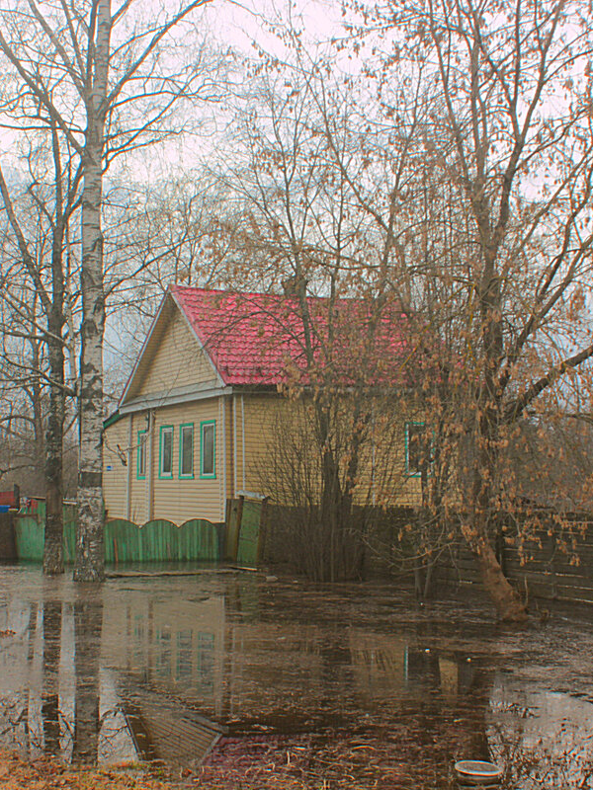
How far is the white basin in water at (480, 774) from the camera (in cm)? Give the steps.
Edges: (454, 770), (502, 772)
Actual size ~ 28.9 cm
Size in the image = sqrt((502 - 454)**2 + (772 - 770)**2) = 48 px
Focal length ~ 950 px
Depth = focal length * actual size / size in the image = 950 * 28.9 / 48 = 572.0 cm
